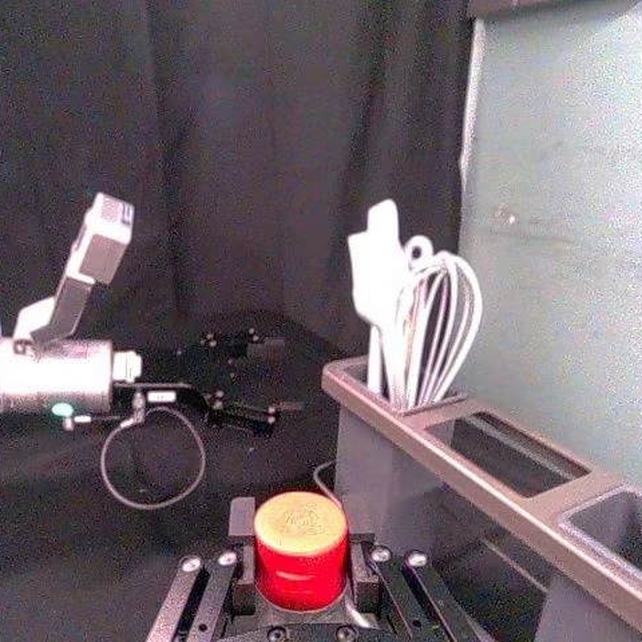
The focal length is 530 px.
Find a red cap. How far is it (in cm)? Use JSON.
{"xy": [301, 549], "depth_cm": 11.7}
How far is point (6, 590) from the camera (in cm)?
35.7
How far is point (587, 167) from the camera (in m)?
0.706
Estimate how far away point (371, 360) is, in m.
0.325
